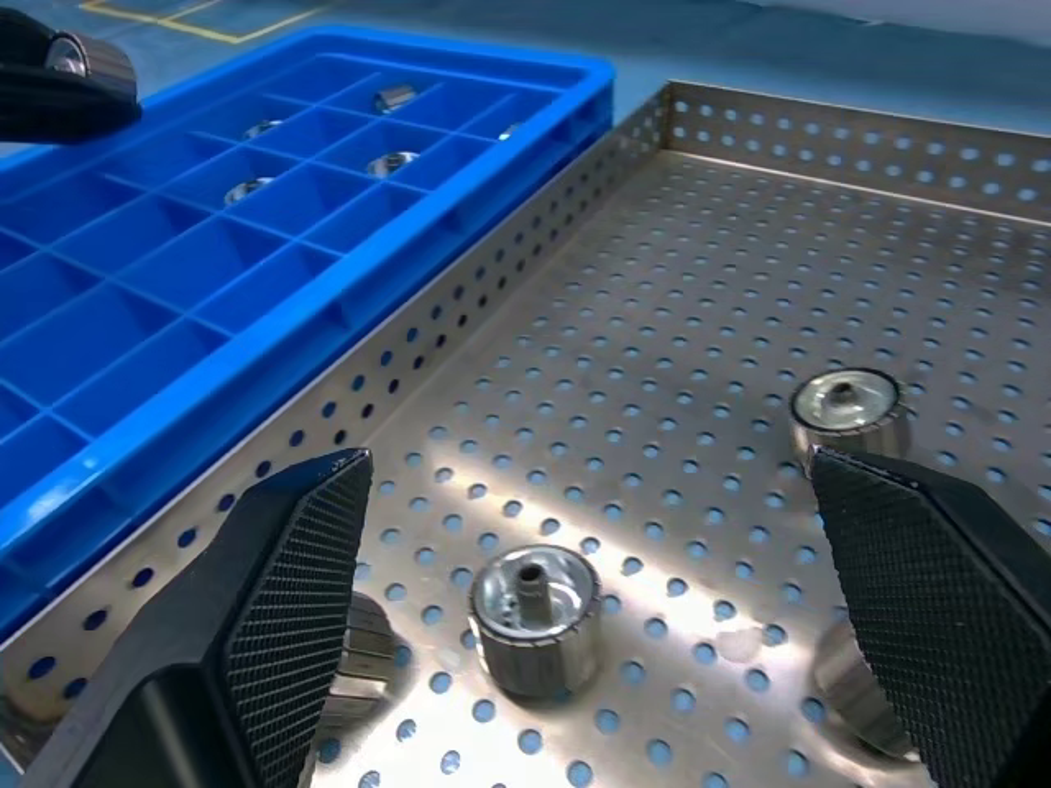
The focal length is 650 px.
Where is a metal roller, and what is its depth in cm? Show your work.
Pixel: (537, 595)
Opposite edges: (535, 545), (535, 696)
Span in pixels = 696 - 545 = 151 px
True span ~ 4.3 cm
Depth = focal length * true span / span in pixels = 650 * 4.3 / 151 = 18.5 cm
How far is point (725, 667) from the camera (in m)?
0.196
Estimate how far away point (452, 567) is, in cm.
22.9
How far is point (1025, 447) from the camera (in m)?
0.242
